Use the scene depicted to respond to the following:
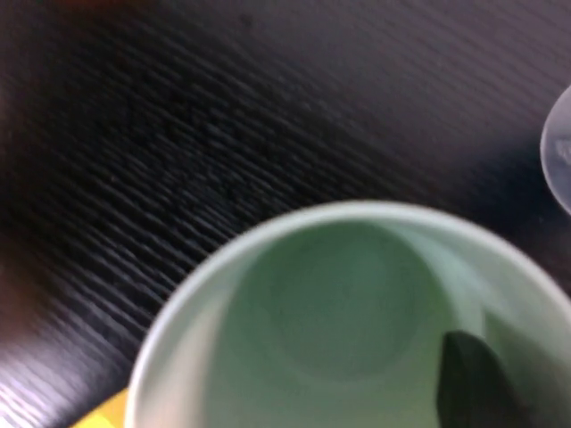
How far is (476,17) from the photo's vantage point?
20.4 cm

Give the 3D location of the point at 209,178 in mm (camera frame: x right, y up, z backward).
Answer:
(-29, 18, -228)

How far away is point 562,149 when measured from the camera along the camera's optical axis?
200 mm

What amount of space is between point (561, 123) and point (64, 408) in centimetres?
23.3

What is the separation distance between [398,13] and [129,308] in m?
0.165

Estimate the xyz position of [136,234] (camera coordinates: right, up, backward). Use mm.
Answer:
(-61, -6, -233)

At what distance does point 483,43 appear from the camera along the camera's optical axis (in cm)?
20.4

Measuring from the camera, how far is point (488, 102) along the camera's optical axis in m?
0.204

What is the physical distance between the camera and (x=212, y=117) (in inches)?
8.97

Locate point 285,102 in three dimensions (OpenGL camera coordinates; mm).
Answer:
(3, 49, -223)

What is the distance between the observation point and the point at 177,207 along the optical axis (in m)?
0.230

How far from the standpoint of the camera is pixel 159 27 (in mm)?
232

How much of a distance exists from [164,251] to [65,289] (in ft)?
0.158

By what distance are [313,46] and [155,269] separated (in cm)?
11.4

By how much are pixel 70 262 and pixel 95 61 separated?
8.9 cm

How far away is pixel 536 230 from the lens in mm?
206

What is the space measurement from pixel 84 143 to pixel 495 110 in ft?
0.558

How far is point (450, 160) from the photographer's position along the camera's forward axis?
0.211 meters
